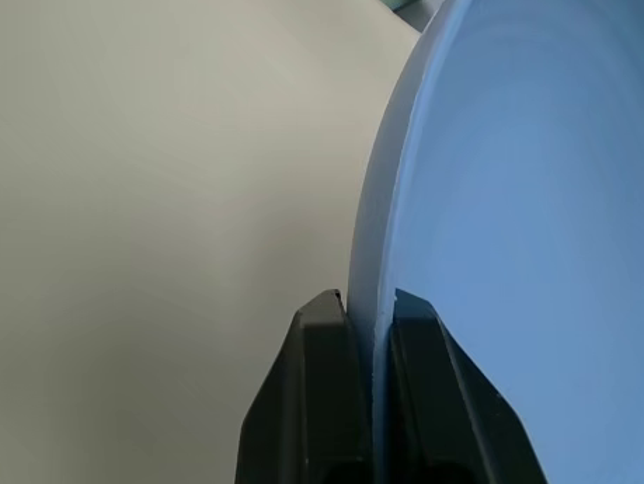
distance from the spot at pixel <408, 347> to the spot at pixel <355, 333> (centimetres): 0.9
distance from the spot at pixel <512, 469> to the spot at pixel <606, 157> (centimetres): 14.5
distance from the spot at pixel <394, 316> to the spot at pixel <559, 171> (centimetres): 10.9
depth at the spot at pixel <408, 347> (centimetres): 7.3
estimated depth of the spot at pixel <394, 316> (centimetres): 7.7
